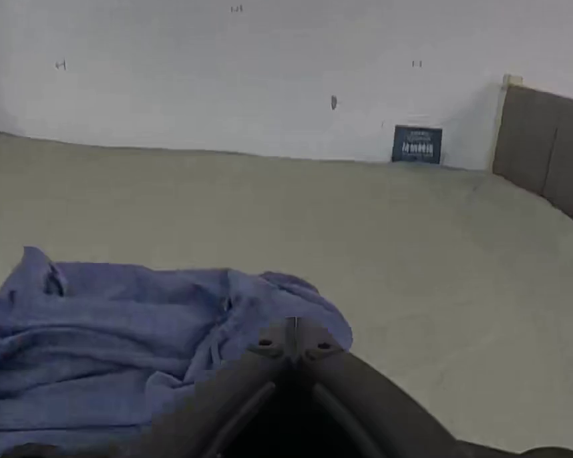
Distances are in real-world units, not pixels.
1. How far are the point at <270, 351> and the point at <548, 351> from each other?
~51.0 centimetres
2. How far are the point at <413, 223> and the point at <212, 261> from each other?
~42.9 centimetres
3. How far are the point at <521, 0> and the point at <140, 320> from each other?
~146.1 centimetres
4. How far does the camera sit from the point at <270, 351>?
~9.5 centimetres
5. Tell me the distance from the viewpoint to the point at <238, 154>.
~120.8 centimetres
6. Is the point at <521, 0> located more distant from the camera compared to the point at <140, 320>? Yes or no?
yes
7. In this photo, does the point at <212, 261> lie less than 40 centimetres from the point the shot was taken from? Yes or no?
no
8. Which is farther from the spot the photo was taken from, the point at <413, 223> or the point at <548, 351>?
the point at <413, 223>
